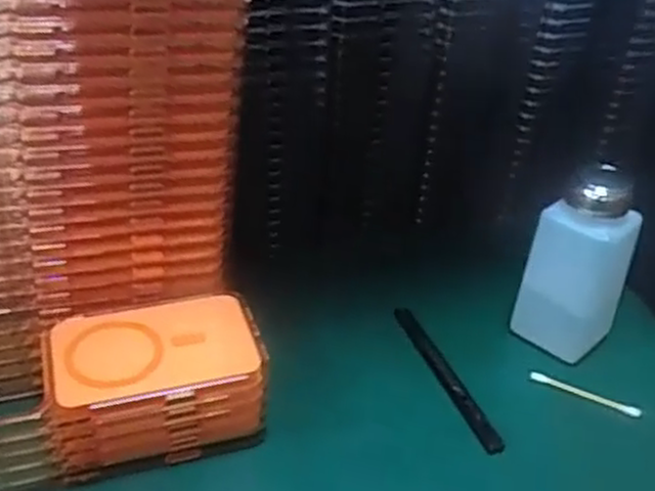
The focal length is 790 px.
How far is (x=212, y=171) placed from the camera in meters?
0.468

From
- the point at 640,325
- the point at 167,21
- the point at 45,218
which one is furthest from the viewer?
the point at 640,325

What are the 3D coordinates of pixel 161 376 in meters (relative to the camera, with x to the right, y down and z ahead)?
(-0.093, 0.073, 0.437)

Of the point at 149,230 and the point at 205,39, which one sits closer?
the point at 205,39

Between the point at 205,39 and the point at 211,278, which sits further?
the point at 211,278

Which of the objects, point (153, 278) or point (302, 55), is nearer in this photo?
point (153, 278)

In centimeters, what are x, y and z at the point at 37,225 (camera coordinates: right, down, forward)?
(-17.2, -1.2, 46.4)

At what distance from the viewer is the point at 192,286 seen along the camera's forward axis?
0.501 meters

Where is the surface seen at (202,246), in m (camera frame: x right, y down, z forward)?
(-0.078, 0.000, 0.491)

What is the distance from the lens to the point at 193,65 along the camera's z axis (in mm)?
428

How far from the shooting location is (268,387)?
488 mm

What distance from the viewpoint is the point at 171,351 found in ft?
1.485

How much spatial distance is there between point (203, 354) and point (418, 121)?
269 mm

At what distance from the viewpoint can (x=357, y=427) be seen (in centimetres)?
48.9

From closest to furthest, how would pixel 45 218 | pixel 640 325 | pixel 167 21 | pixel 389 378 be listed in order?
pixel 167 21 < pixel 45 218 < pixel 389 378 < pixel 640 325

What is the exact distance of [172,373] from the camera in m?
0.439

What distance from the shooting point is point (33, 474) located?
432 mm

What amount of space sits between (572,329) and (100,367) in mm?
315

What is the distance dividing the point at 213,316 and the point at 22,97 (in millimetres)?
164

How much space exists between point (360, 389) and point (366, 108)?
21.4 centimetres

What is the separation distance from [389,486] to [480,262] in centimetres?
26.8

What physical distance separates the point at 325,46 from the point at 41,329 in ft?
0.871

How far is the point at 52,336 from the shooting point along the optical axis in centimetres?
45.9
